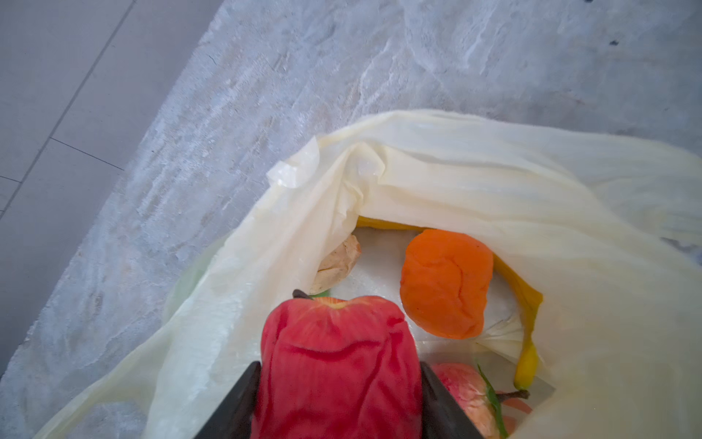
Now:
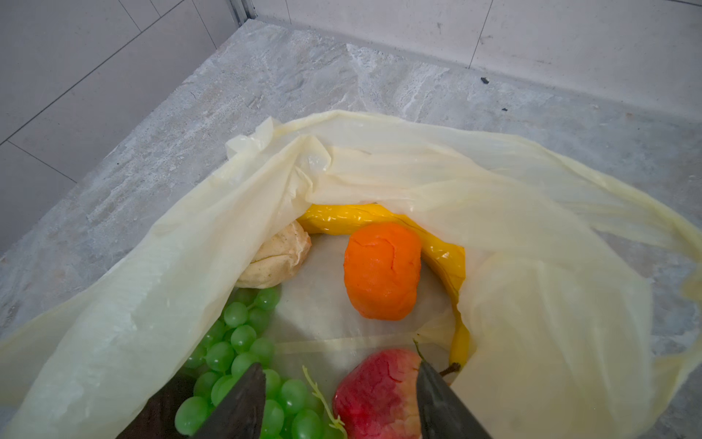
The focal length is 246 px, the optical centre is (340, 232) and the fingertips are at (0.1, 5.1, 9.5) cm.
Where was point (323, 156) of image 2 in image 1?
[374, 161]
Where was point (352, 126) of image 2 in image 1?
[413, 126]
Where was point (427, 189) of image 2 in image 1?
[517, 229]
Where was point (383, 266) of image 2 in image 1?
[448, 292]
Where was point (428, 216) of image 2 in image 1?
[513, 259]
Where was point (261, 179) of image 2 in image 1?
[310, 212]
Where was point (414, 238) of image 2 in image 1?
[485, 258]
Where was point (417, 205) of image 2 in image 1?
[501, 244]
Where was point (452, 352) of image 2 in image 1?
[518, 370]
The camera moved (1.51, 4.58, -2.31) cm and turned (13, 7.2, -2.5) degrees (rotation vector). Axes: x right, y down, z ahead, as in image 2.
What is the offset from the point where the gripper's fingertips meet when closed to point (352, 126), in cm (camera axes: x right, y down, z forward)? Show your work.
In image 1: (413, 126)
Lens distortion: small
With the camera's turn undone = (413, 126) rotated by (-13, -7.2, 2.5) degrees = (380, 192)
Disparity in y = 192 - 126 = 66 px
Pixels from centre = 192 - 232 = -40 px
Depth = (focal length * move down - pixels from centre * move ahead) / disparity = (246 * 4.58 - (-40) * (-2.31)) / 66 = (1126.68 - 92.4) / 66 = 1034.28 / 66 = 15.7 cm
Right of the camera ≈ 0.8 cm
Down from the camera ≈ -6.4 cm
Offset = (right, down, depth) - fingertips = (0.8, -6.4, 15.7) - (0.1, 5.1, 9.5) = (0.7, -11.5, 6.2) cm
If I closed now, would that point be between the fingertips? no
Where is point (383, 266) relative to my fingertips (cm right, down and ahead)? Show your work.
In image 1: (448, 292)
Lens distortion: small
With the camera's turn undone = (448, 292) rotated by (-13, -7.2, 2.5) degrees = (416, 356)
Disparity in y = 356 - 266 = 90 px
Pixels from centre = 356 - 232 = 124 px
Depth = (focal length * move down - pixels from centre * move ahead) / disparity = (246 * 4.58 - 124 * (-2.31)) / 90 = (1126.68 - (-286.44)) / 90 = 1413.12 / 90 = 15.7 cm
Right of the camera ≈ 2.8 cm
Down from the camera ≈ 2.0 cm
Offset = (right, down, depth) - fingertips = (2.8, 2.0, 15.7) - (0.1, 5.1, 9.5) = (2.7, -3.1, 6.2) cm
If I closed now, would that point be between the fingertips? no
